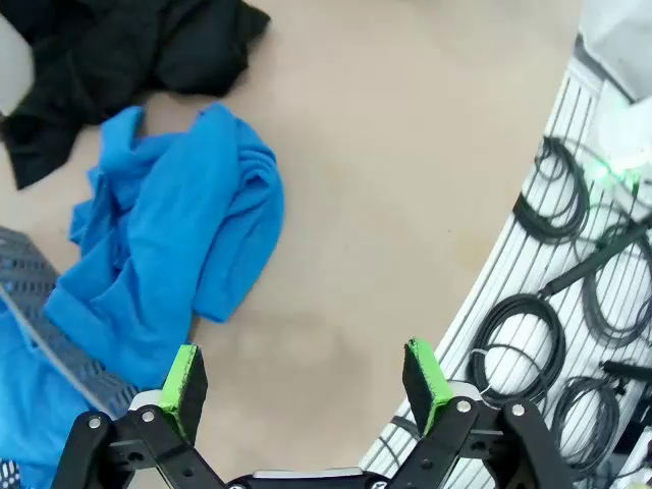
> Distance from camera: which is greater, point x=22, y=174 or point x=579, y=23?
point x=579, y=23
> Distance from camera: which is greater, point x=46, y=169 or point x=20, y=359?
point x=46, y=169
> Distance from camera: which is greater, point x=142, y=187 or point x=583, y=299?
point x=583, y=299
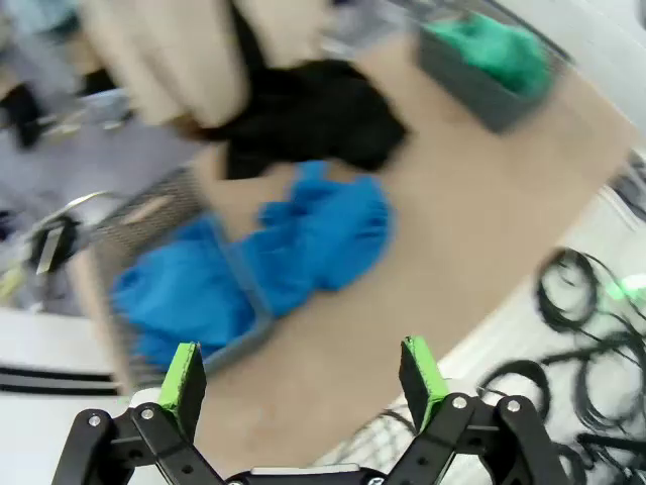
> Distance from camera: which is greater, point x=114, y=89 or point x=349, y=298?
point x=114, y=89
> Distance from camera: which is greater, point x=183, y=322 or point x=612, y=166?
point x=612, y=166
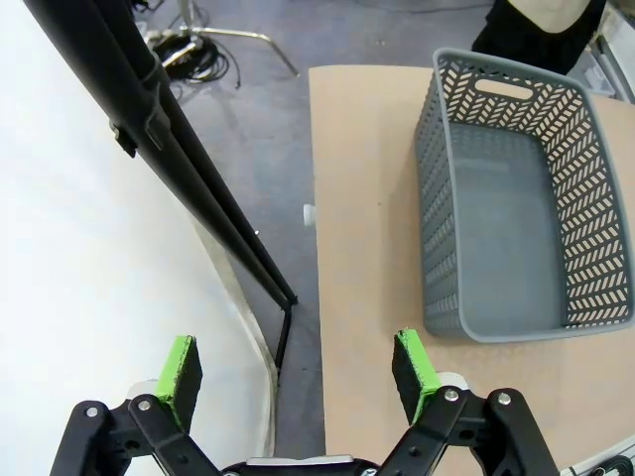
> Distance from camera: which is greater, point x=78, y=113 or point x=544, y=312?
point x=78, y=113
> Distance from camera: which is greater, point x=464, y=109 or point x=189, y=128?
point x=464, y=109
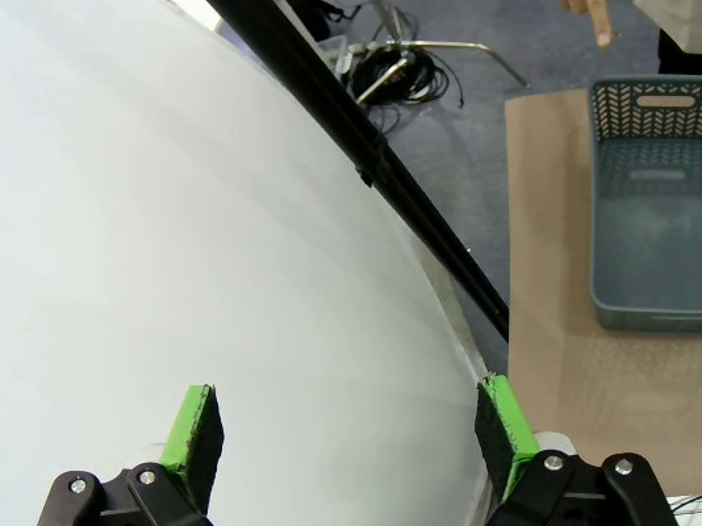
> Distance from camera: which is greater, point x=342, y=187 or point x=263, y=47?
point x=342, y=187
> Distance from camera: which is greater, point x=21, y=165 or point x=352, y=153?
point x=352, y=153
